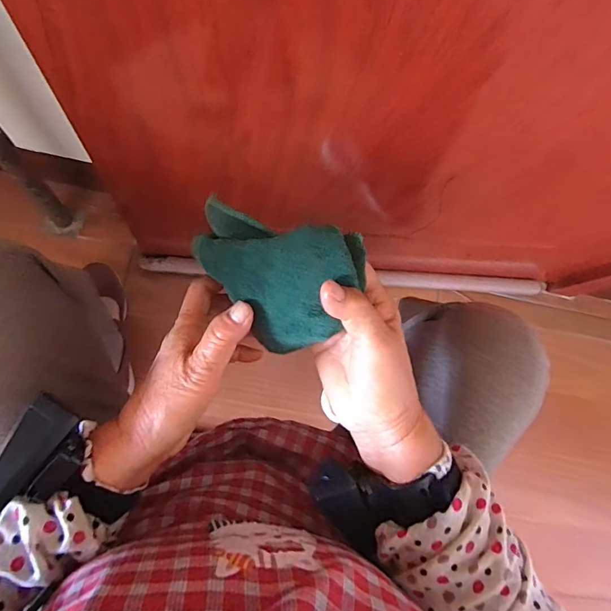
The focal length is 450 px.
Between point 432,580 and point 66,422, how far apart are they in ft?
0.865

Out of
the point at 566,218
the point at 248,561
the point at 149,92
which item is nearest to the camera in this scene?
the point at 248,561

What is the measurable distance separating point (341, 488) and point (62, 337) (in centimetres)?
26.2

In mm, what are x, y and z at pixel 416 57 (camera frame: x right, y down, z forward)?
(71, -159, 282)

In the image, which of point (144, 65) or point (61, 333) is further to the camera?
point (61, 333)

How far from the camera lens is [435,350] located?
44.2 centimetres

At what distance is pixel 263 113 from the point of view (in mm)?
345

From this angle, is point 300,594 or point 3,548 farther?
point 3,548

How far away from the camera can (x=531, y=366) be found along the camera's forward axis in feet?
1.364

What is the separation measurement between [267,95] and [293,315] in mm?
163

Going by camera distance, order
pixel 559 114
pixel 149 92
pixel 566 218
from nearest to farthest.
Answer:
pixel 149 92 → pixel 559 114 → pixel 566 218

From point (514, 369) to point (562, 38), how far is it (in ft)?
0.854

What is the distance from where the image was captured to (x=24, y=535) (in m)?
0.277

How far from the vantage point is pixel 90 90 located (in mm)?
317

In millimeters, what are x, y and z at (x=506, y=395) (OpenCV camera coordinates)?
(176, 77, 412)

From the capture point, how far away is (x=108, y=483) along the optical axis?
30.3 centimetres

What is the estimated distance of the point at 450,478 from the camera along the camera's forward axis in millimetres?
324

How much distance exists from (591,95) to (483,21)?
0.138 metres

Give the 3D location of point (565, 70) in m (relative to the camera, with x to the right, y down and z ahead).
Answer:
(0.174, -0.158, 0.301)

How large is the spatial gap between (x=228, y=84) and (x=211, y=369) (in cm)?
20.1

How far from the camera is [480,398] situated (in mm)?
416

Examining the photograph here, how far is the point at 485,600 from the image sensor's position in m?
0.319

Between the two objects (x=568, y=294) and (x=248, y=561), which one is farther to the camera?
(x=568, y=294)
